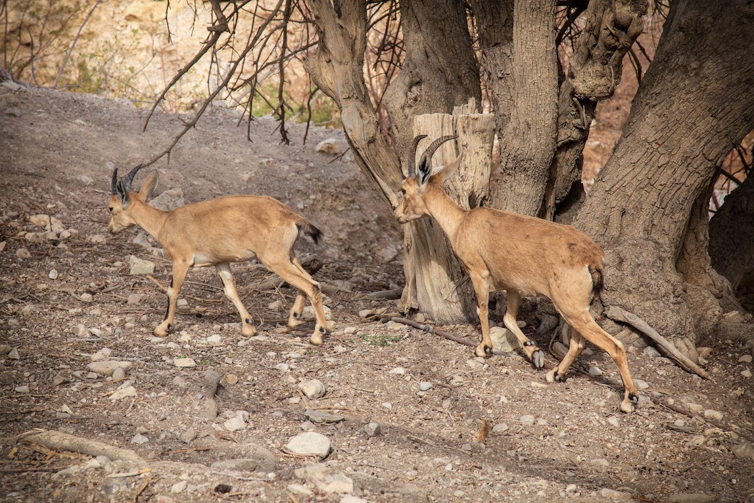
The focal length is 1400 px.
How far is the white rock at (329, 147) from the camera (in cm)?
2353.1
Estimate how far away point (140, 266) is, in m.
16.39
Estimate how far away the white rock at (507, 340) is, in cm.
1349.2
